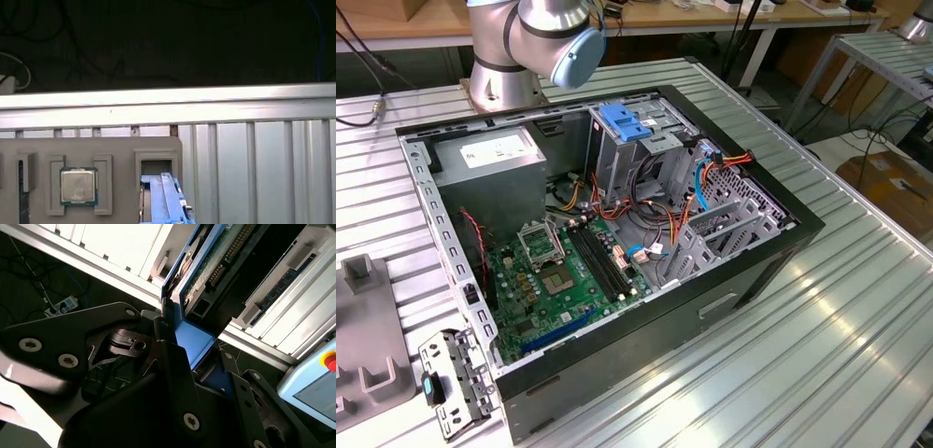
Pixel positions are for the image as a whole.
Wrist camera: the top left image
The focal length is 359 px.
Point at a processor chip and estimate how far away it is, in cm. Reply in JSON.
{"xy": [77, 186], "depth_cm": 34.9}
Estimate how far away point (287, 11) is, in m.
1.210
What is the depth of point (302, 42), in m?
1.212
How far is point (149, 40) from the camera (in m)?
1.196
